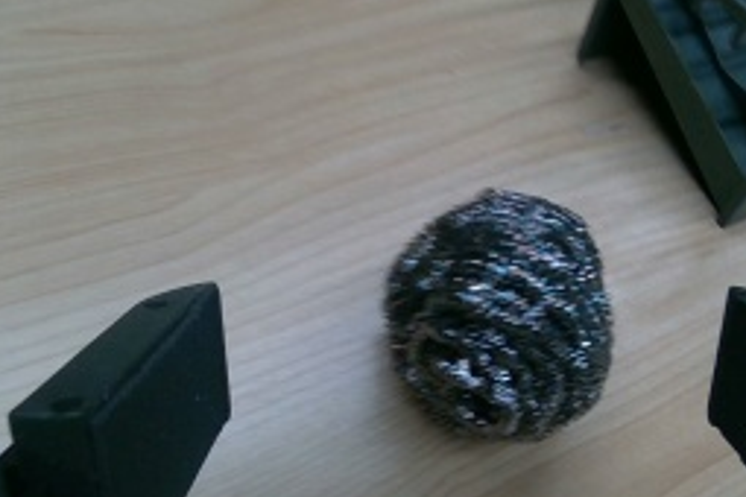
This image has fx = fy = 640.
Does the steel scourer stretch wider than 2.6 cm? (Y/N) Y
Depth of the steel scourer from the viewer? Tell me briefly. Depth: 13.4 cm.
